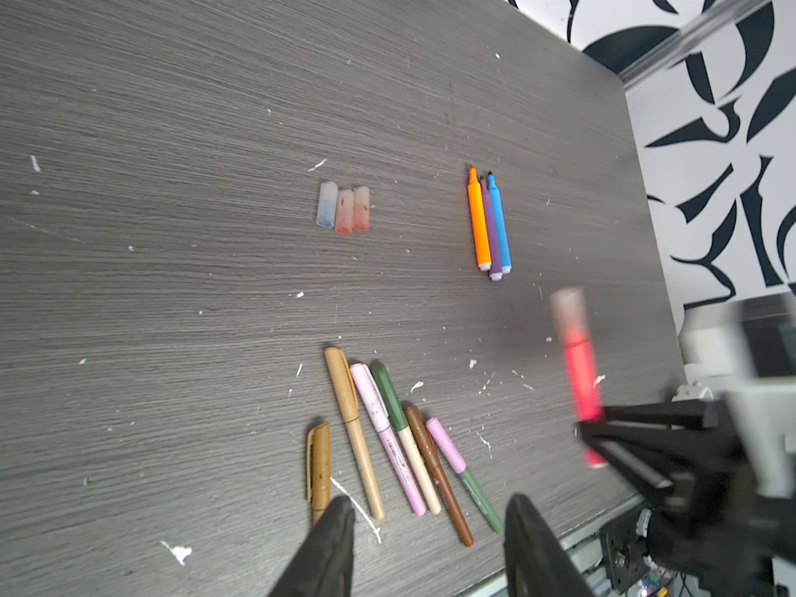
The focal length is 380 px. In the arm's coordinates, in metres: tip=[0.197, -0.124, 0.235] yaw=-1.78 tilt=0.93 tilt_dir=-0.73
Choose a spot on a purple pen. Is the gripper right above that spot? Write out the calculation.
Purple pen: pixel (361, 374)
Where the gripper would land: (244, 460)
Error right in the image ≈ 0.082 m
Error up in the image ≈ 0.061 m
Image right, in the arm's axes = (cos(yaw), sin(yaw)) = (cos(-1.78), sin(-1.78)) = (-0.208, -0.978)
Image up, in the arm's axes = (-sin(yaw), cos(yaw)) = (0.978, -0.208)
Move = error right * image right + error up * image up = 0.082 * (-0.208, -0.978) + 0.061 * (0.978, -0.208) = (0.043, -0.093) m
Target = tip + move = (0.197, -0.124) + (0.043, -0.093) = (0.240, -0.217) m
Distance to move = sqrt(0.043^2 + (-0.093)^2) = 0.102 m
Lined up (within 0.02 m)? 0.102 >= 0.02, so no
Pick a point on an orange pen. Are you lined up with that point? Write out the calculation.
Orange pen: pixel (472, 185)
Where the gripper would land: (244, 460)
Error right in the image ≈ 0.213 m
Error up in the image ≈ 0.278 m
Image right, in the arm's axes = (cos(yaw), sin(yaw)) = (cos(-1.78), sin(-1.78)) = (-0.208, -0.978)
Image up, in the arm's axes = (-sin(yaw), cos(yaw)) = (0.978, -0.208)
Move = error right * image right + error up * image up = 0.213 * (-0.208, -0.978) + 0.278 * (0.978, -0.208) = (0.228, -0.266) m
Target = tip + move = (0.197, -0.124) + (0.228, -0.266) = (0.425, -0.390) m
Distance to move = sqrt(0.228^2 + (-0.266)^2) = 0.350 m
Lined up (within 0.02 m)? 0.350 >= 0.02, so no
